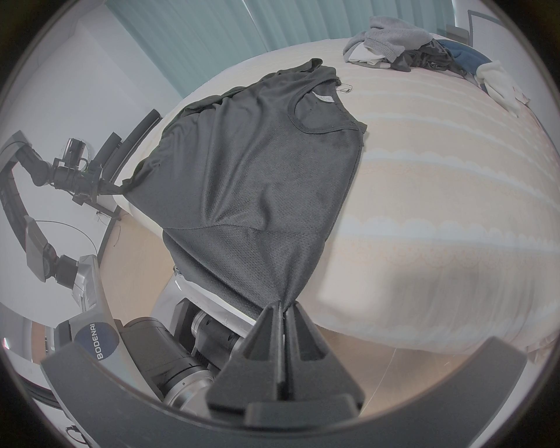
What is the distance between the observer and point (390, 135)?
123mm

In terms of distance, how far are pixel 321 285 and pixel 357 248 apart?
3.6 centimetres

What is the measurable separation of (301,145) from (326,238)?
111 millimetres

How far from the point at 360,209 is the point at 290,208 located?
5.5cm

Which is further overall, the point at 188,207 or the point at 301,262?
the point at 188,207

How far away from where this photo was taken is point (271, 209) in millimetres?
127

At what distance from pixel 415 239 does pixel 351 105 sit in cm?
19.0

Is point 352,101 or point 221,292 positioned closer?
point 221,292

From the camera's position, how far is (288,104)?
0.640 feet

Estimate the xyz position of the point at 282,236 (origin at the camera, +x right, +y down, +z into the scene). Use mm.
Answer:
(2, 10, 115)

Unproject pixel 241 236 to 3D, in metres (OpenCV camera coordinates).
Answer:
(-0.032, 0.010, 0.127)

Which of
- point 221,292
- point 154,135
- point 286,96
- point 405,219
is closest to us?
point 405,219

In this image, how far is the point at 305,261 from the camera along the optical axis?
101mm

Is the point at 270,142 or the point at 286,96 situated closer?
the point at 270,142

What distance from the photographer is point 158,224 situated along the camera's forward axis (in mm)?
186

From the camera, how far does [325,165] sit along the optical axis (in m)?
0.134

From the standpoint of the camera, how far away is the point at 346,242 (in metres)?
0.102

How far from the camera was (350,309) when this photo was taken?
0.089 metres

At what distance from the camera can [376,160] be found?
0.119 meters

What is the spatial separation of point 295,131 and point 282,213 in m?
0.118

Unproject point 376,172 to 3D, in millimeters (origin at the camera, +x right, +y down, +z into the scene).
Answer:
(85, -45, 114)

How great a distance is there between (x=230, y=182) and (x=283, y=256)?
10.4 cm

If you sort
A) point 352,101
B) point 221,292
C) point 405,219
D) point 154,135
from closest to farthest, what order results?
1. point 405,219
2. point 221,292
3. point 352,101
4. point 154,135
